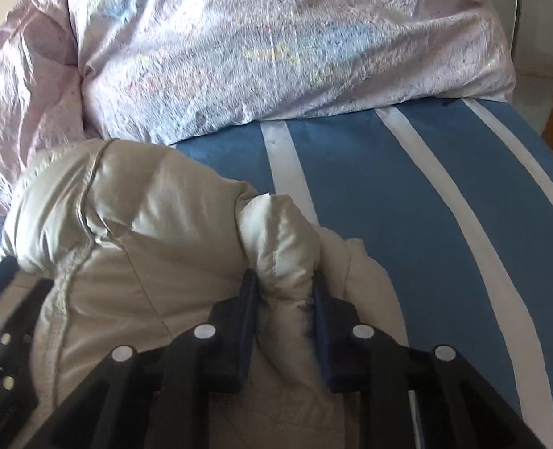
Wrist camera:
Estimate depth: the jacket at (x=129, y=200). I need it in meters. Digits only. 0.118
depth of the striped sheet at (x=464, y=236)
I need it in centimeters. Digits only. 17.2
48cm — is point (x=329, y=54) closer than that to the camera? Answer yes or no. Yes
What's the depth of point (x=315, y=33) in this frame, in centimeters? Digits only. 20.6
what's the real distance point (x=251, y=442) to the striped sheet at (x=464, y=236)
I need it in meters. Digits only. 0.192
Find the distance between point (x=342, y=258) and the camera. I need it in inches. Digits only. 4.8
